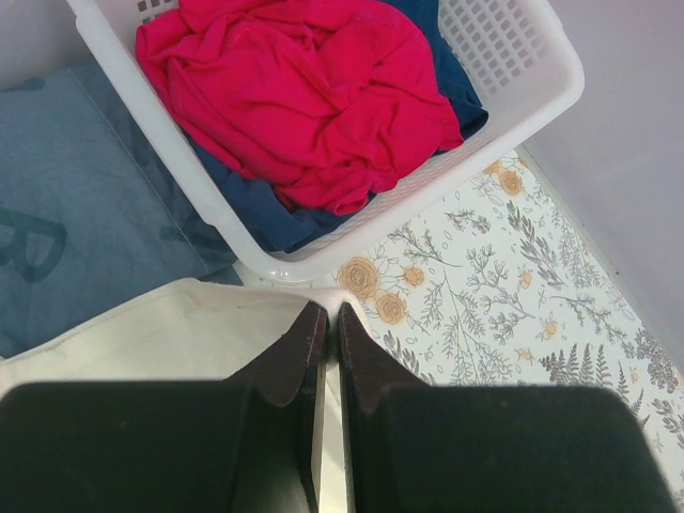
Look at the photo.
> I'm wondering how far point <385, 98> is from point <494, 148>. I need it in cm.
~10.9 cm.
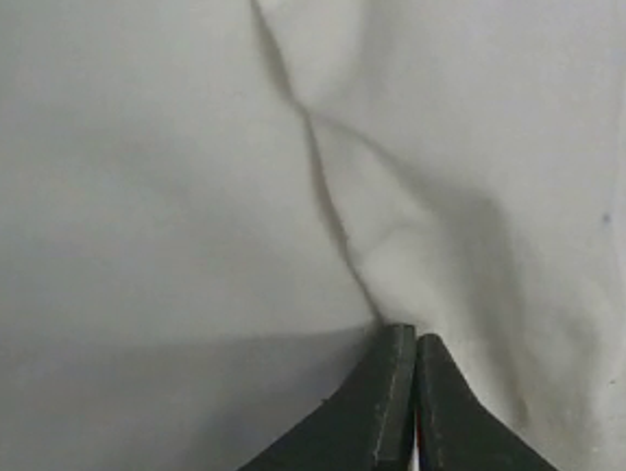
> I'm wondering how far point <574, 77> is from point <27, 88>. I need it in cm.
~8.6 cm.
